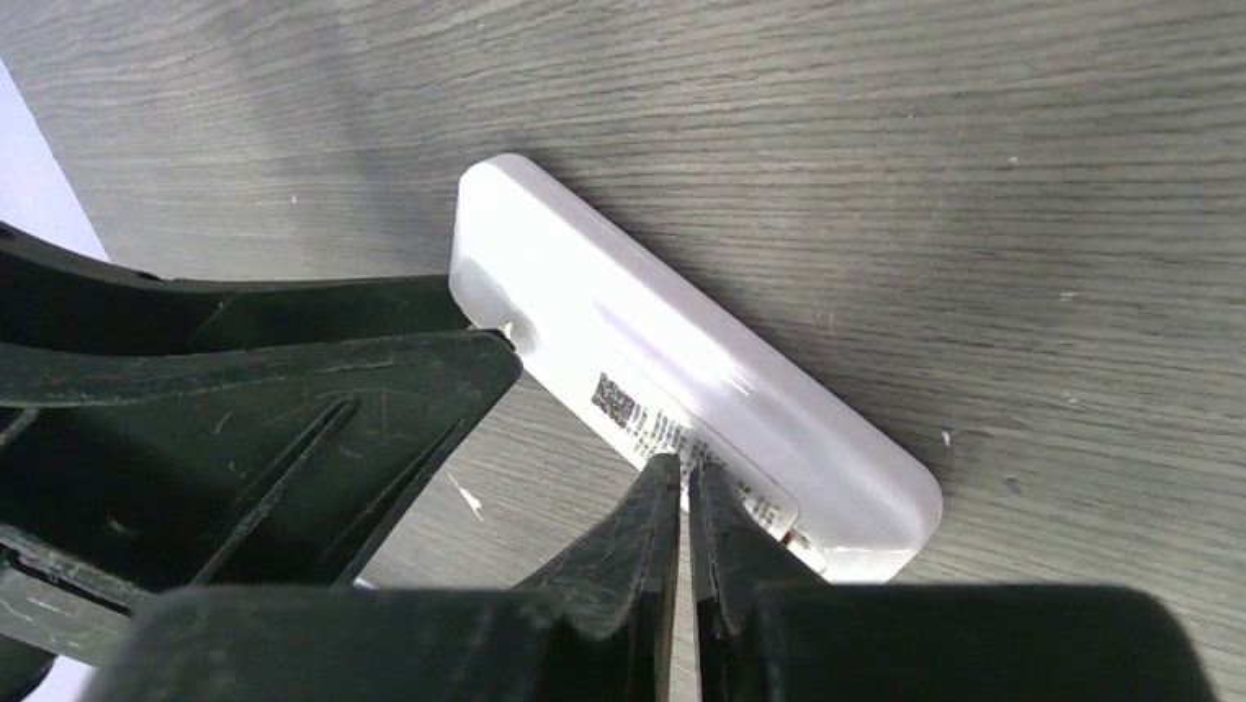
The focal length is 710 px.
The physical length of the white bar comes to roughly 0.13 meters.
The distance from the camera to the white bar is 0.15 meters.
